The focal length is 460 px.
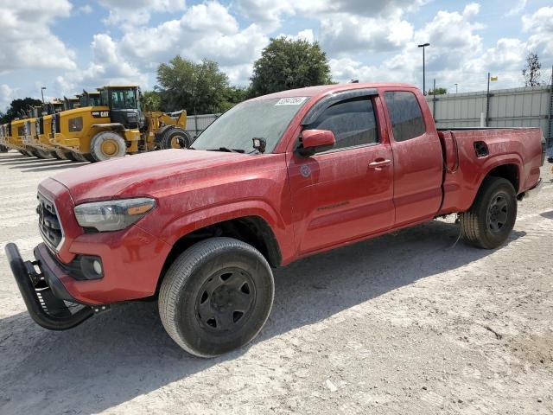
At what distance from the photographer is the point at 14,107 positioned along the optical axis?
68812 millimetres

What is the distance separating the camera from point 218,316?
10.3ft

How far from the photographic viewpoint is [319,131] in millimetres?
3463

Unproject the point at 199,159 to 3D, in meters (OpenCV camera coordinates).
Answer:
(-0.57, -0.35, 3.40)

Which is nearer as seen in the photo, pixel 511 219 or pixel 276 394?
pixel 276 394

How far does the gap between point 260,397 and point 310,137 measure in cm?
180

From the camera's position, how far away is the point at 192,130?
1328 inches

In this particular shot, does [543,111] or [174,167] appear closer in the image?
[174,167]

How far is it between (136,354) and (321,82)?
55.7m

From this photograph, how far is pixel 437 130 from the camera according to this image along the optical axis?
4.83 m

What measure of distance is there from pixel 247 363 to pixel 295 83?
54865 mm

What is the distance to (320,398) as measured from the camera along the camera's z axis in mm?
2686

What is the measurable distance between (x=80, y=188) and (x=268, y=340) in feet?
5.49

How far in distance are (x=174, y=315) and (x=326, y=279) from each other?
1.97 m

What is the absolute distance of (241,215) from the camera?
319 cm

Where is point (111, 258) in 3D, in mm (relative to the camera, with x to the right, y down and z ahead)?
(-980, 300, 2752)

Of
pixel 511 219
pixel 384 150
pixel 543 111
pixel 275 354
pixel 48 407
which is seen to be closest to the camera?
pixel 48 407

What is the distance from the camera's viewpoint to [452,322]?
353cm

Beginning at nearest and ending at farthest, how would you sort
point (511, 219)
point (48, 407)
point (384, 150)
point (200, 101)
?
1. point (48, 407)
2. point (384, 150)
3. point (511, 219)
4. point (200, 101)

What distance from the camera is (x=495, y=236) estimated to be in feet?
17.0

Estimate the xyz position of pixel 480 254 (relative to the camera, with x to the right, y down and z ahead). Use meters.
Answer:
(2.24, 0.52, 5.08)

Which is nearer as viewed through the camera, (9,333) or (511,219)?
(9,333)

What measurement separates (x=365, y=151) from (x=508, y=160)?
218 cm
